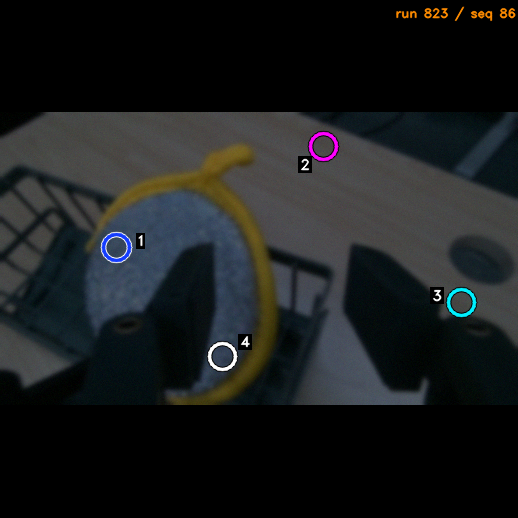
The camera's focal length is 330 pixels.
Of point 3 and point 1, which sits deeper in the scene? point 3
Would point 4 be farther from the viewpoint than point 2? no
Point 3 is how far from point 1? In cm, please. 25
